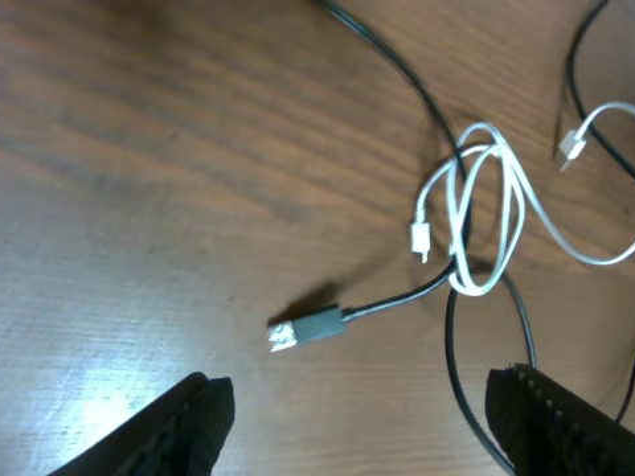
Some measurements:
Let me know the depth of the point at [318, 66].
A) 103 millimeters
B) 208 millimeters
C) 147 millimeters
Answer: B
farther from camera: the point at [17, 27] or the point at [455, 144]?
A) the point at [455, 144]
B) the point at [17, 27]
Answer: A
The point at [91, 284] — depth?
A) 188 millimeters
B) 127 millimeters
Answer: A
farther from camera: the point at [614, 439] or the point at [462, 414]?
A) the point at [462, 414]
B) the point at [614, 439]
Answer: A
